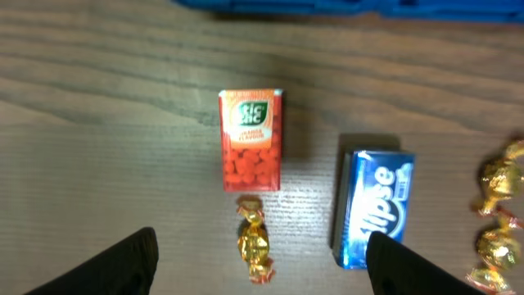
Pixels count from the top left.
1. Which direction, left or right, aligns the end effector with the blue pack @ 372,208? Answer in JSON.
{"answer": "right"}
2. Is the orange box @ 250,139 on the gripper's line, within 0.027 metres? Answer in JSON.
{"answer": true}
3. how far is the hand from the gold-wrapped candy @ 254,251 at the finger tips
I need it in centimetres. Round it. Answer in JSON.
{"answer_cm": 9}
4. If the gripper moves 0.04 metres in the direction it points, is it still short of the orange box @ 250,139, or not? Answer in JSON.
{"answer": true}
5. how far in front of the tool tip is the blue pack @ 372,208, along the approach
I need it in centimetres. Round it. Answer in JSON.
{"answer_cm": 6}
